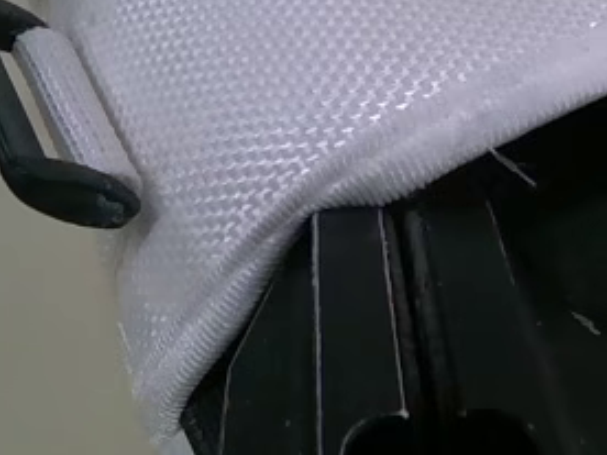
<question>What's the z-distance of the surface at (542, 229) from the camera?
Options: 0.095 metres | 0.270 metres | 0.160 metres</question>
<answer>0.095 metres</answer>
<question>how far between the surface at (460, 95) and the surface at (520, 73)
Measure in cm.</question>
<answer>0.7 centimetres</answer>
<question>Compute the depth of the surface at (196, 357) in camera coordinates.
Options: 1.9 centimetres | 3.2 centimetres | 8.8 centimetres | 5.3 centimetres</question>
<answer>8.8 centimetres</answer>
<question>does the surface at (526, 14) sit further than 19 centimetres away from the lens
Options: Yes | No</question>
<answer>No</answer>
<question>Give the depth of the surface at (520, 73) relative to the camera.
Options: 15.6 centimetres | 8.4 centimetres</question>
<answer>8.4 centimetres</answer>
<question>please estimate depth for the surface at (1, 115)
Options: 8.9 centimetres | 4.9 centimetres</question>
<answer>8.9 centimetres</answer>
